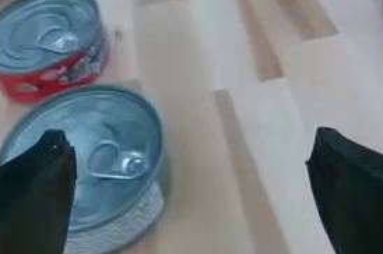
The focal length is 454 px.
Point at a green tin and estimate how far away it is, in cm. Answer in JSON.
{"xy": [97, 161], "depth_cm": 21.7}
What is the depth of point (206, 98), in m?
0.27
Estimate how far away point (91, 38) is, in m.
0.29
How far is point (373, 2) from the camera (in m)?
0.30
